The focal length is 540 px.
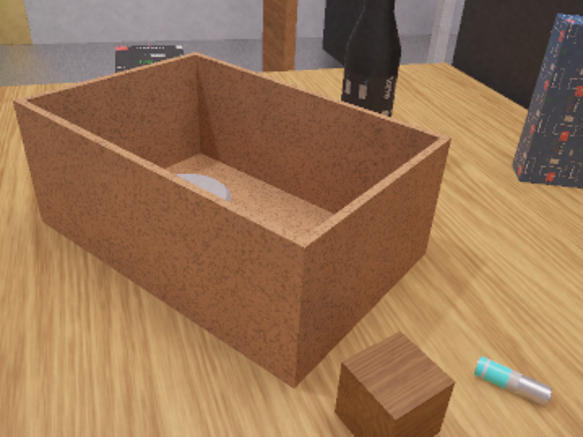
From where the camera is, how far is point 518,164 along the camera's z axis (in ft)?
2.085

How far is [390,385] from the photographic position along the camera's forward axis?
31.5 centimetres

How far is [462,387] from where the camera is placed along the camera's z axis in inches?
14.81

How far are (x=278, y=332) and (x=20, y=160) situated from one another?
0.414m

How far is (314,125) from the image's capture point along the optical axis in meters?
0.516

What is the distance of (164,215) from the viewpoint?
1.252 feet

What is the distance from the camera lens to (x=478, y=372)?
37.8cm

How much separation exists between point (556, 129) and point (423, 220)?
24.6 centimetres

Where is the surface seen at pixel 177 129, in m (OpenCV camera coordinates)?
(-0.124, -0.098, 0.600)

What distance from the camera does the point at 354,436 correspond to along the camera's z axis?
341 millimetres

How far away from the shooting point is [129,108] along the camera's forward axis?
538mm

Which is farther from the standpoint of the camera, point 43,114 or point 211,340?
point 43,114

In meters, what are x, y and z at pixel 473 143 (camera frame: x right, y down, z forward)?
(0.245, -0.100, 0.712)

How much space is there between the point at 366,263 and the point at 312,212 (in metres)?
0.167

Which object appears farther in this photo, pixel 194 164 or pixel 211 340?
pixel 194 164

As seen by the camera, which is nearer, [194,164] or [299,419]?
[299,419]

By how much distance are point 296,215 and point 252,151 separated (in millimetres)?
94
